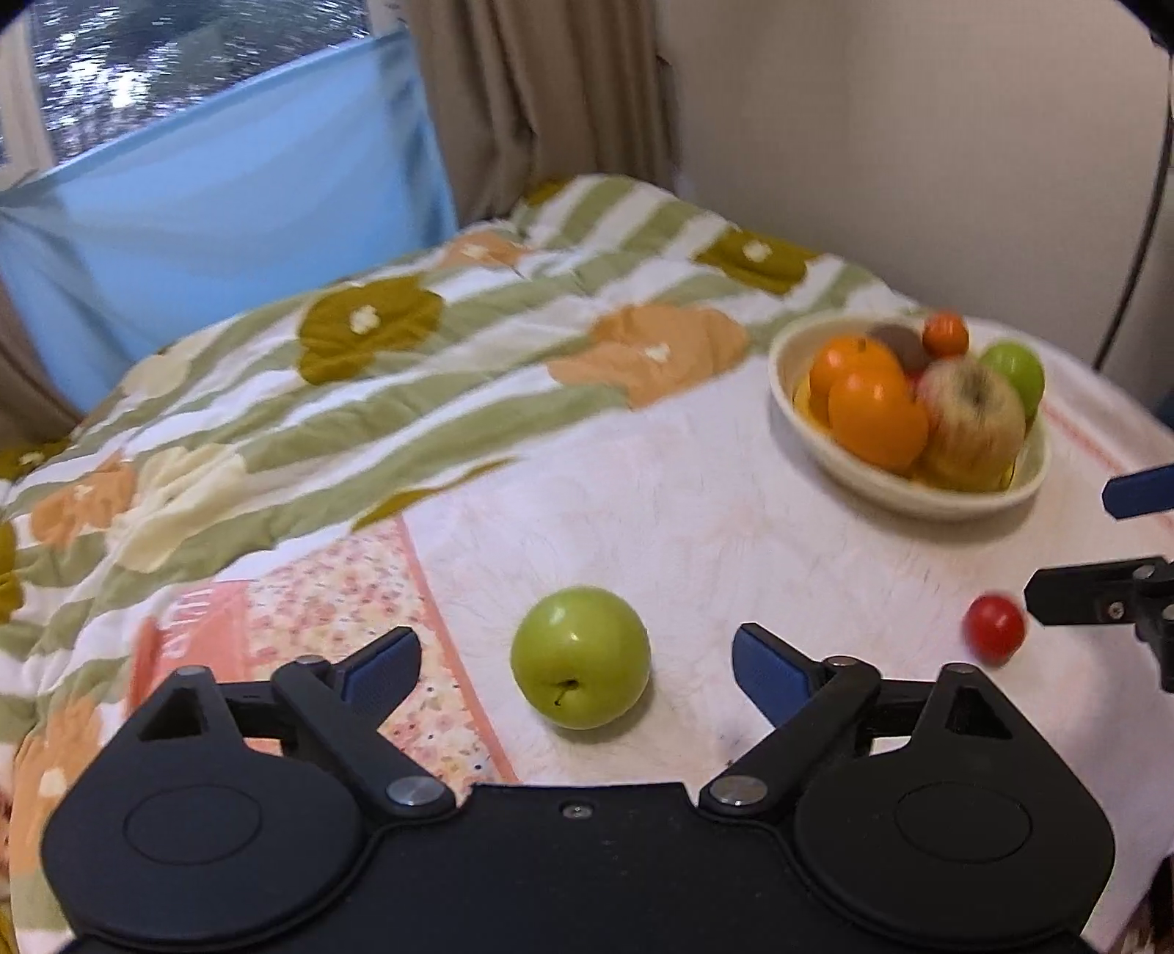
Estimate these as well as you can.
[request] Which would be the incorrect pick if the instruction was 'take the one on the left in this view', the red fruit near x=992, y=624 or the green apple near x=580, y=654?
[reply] The red fruit
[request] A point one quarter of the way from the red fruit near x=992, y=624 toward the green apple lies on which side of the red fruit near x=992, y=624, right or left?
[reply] Left
